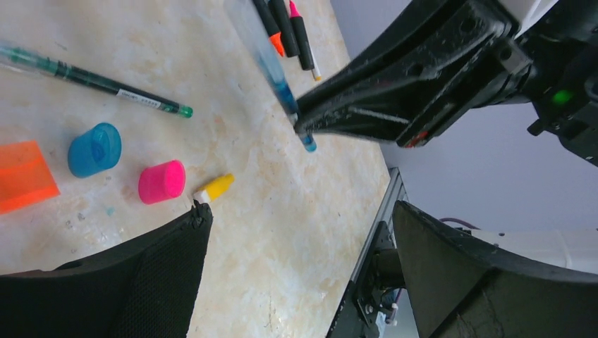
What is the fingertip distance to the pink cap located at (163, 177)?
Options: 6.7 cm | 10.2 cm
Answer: 10.2 cm
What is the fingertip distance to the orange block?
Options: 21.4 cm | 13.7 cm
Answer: 13.7 cm
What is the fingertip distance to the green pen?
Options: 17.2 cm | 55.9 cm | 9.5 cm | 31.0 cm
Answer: 17.2 cm
